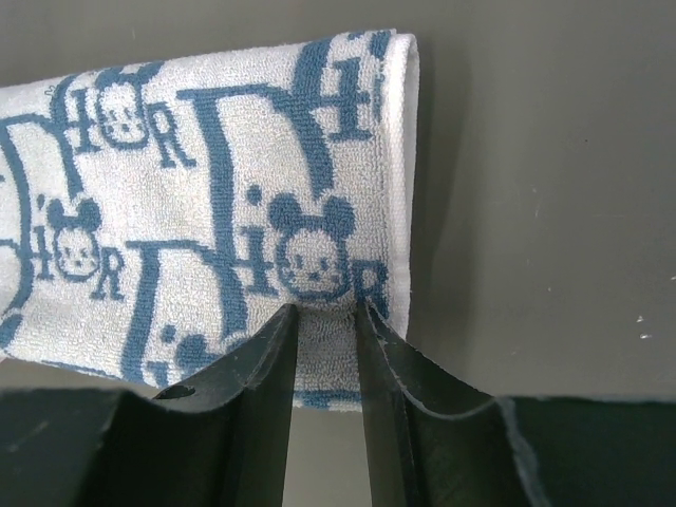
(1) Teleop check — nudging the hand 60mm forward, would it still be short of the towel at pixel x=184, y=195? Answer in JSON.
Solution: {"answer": false}
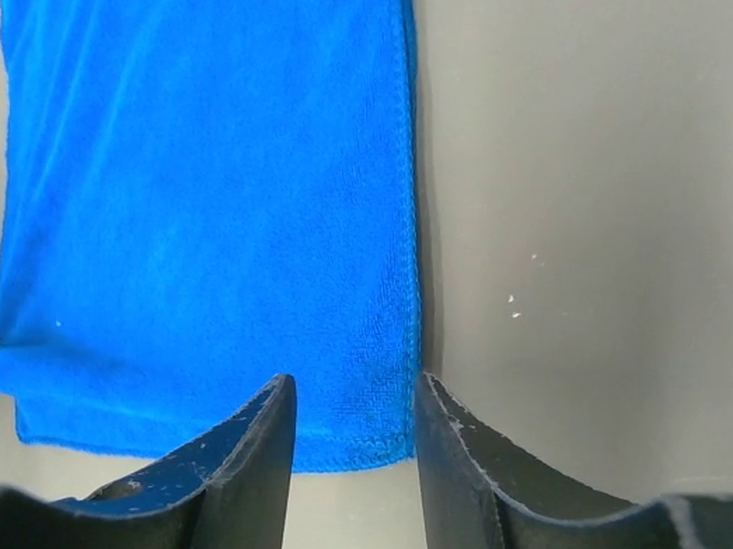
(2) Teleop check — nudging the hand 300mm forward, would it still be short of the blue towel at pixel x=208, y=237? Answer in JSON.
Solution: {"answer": false}
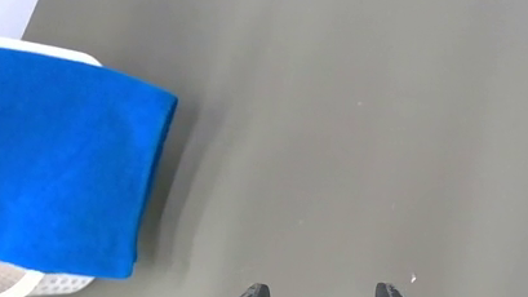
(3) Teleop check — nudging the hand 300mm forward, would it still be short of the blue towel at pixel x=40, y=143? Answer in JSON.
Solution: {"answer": false}
